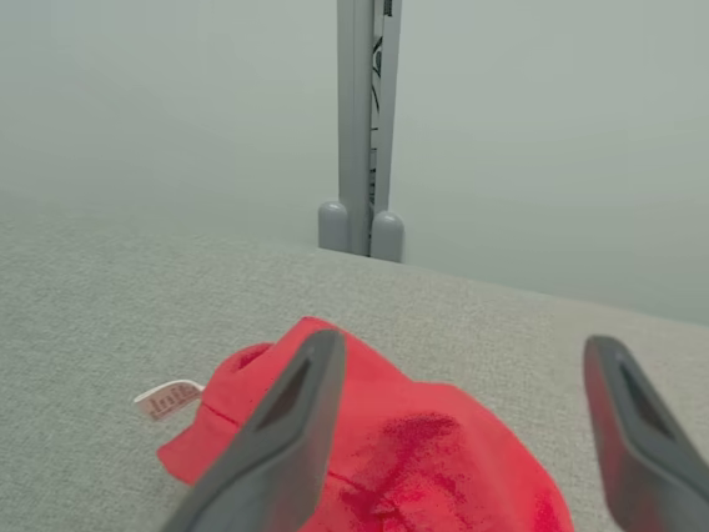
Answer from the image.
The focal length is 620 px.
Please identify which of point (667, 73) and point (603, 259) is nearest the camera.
Point (667, 73) is closest.
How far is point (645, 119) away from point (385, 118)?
Roughly 28.5 centimetres.
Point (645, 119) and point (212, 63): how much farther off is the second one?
Around 13.7 centimetres deeper.
